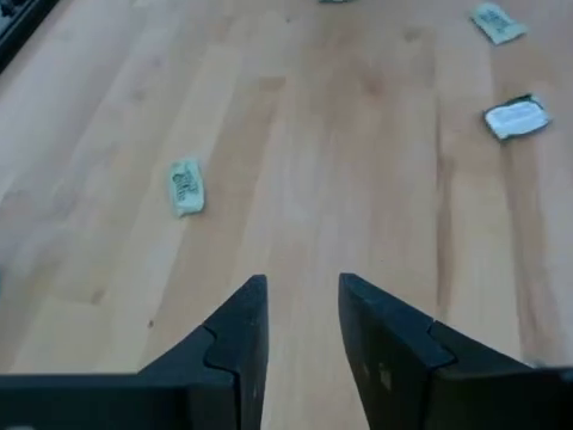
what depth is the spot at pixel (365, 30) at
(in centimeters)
40.6
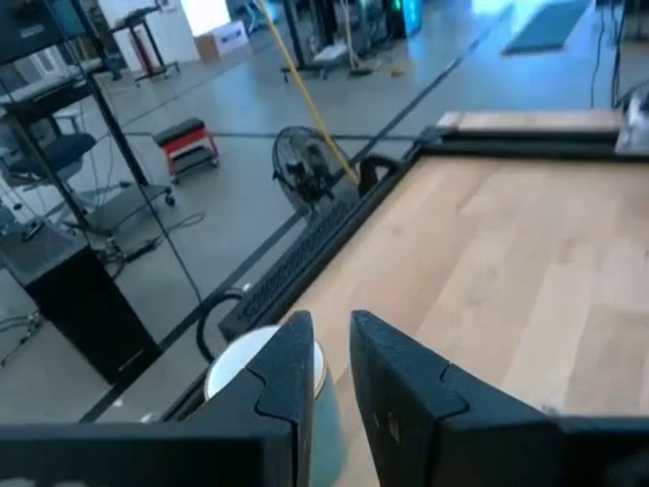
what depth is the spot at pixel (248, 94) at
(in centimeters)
471.6
